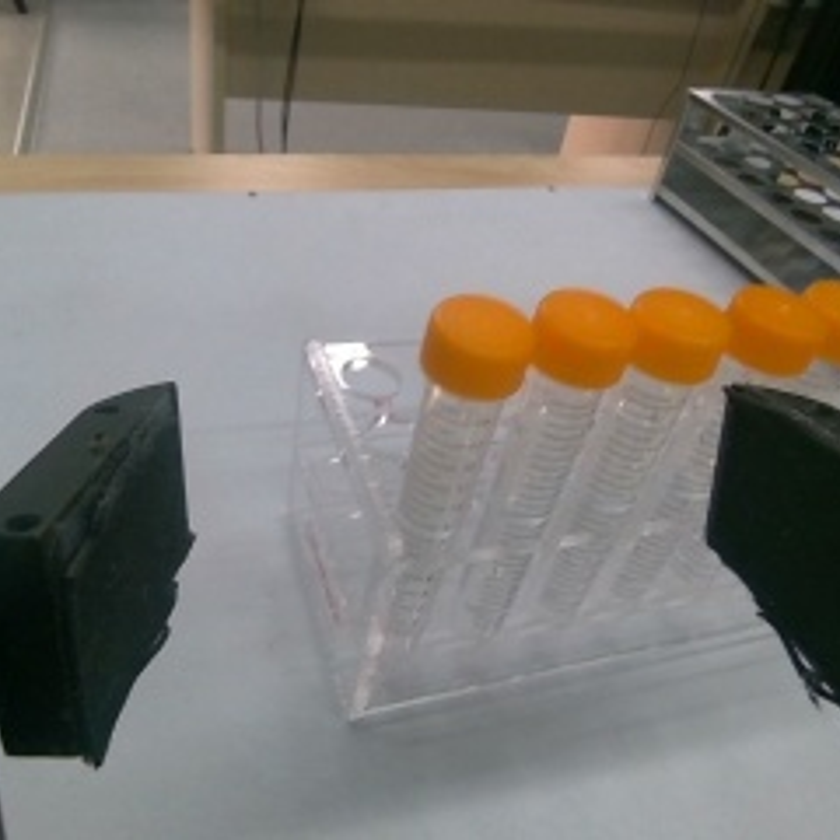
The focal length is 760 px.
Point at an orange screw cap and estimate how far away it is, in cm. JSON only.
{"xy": [481, 337], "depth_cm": 14.1}
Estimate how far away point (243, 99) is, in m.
1.557
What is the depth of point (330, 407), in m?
0.199
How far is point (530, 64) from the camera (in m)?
1.610
